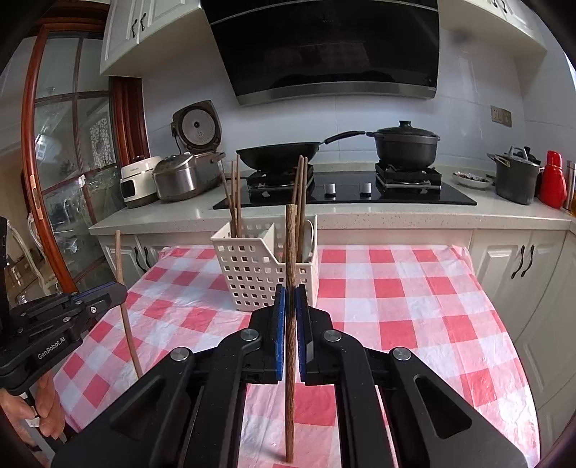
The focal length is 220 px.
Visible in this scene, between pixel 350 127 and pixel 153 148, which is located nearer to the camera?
pixel 350 127

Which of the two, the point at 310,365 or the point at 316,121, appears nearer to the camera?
the point at 310,365

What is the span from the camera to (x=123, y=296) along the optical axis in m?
0.151

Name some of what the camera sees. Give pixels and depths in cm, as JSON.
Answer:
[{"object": "darker brown chopstick", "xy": [291, 238], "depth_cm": 15.6}]

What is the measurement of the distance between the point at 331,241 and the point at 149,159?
0.946m

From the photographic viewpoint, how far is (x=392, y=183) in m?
0.645

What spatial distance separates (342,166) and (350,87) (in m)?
0.382

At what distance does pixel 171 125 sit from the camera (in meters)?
1.065

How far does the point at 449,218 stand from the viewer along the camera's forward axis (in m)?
0.436

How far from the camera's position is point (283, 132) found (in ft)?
3.246

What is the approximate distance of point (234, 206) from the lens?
36.5 centimetres

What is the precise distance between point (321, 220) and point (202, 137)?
33.15 inches

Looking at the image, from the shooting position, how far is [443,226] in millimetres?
448

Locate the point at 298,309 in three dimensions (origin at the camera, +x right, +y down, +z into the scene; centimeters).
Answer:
(0.4, 3.4, 10.0)

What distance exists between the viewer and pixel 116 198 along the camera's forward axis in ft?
3.895

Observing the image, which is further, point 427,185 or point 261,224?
point 427,185

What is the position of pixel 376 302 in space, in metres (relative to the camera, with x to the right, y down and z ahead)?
(0.152, 0.113, 0.354)

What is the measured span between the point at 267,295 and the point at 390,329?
20.1cm
